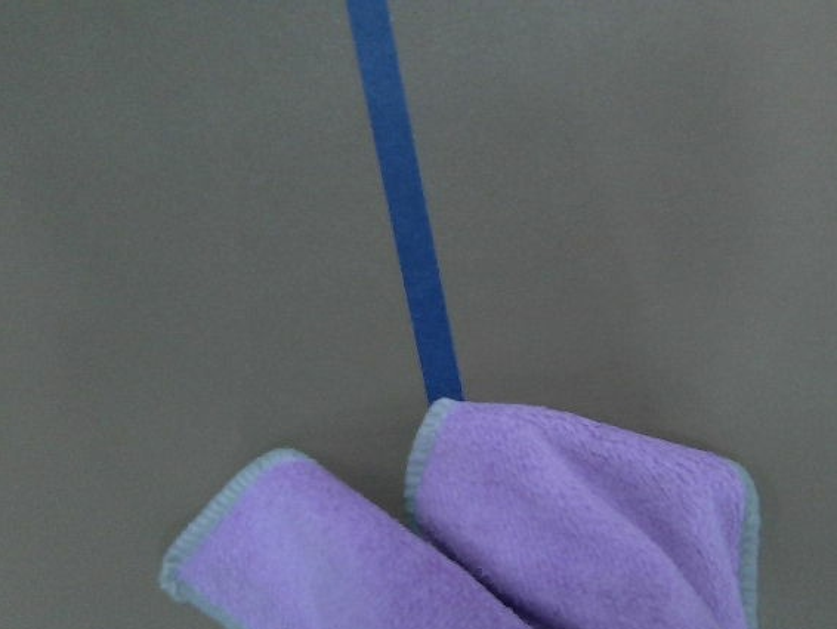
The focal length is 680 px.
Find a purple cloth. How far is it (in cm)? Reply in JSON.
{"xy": [580, 576], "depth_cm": 16.2}
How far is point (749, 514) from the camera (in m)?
0.190
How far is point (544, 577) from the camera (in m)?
0.164
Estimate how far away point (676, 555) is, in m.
0.177
